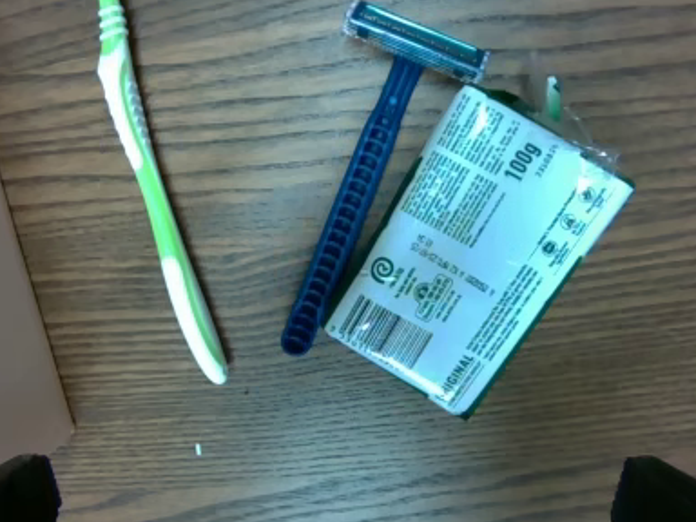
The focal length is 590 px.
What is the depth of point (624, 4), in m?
0.18
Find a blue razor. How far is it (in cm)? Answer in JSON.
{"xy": [423, 48], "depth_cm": 17.2}
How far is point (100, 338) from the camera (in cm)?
22.2
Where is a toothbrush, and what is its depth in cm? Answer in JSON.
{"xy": [116, 66], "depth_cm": 18.9}
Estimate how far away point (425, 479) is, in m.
0.22
